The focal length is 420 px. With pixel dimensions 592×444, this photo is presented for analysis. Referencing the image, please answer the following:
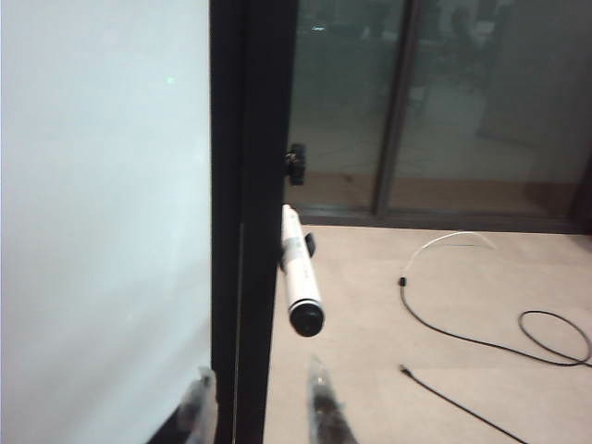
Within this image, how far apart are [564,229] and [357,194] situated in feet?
3.744

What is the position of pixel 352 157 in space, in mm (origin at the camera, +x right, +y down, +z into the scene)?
(239, -293, 1953)

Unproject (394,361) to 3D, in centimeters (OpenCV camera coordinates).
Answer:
(28.8, 43.5, 130.5)

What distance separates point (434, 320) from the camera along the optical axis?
4.920 feet

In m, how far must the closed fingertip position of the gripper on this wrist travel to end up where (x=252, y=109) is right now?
0.125

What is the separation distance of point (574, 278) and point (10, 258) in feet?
6.957

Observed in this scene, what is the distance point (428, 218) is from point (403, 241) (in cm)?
21.1

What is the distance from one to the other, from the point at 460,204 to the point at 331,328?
1.082 meters

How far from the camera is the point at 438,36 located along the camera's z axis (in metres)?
1.725

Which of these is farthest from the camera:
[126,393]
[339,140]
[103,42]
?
[339,140]

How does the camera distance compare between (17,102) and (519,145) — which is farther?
(519,145)

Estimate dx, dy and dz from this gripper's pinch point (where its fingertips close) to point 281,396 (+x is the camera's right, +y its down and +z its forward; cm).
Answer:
(-4.5, 44.2, 105.5)

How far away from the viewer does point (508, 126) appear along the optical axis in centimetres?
193.9

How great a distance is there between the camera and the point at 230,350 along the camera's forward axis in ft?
0.845

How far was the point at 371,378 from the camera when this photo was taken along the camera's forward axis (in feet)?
4.039

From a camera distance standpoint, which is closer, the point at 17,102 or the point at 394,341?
the point at 17,102

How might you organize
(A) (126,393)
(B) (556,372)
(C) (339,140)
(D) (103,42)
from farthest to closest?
(C) (339,140) → (B) (556,372) → (A) (126,393) → (D) (103,42)

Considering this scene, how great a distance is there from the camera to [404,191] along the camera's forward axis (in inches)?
80.69

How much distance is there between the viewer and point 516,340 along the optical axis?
4.721 feet

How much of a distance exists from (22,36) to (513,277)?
1959 mm

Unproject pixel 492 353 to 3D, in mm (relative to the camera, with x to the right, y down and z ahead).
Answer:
(619, 432, 1371)

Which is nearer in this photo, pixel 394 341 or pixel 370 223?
pixel 394 341

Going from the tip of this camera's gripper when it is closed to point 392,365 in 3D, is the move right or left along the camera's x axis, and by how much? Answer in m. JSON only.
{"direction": "right", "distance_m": 0.286}

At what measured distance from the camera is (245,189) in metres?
0.203

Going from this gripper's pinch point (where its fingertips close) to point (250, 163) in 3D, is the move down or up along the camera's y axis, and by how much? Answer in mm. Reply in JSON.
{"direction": "up", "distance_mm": 64}

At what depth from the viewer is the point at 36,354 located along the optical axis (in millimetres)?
252
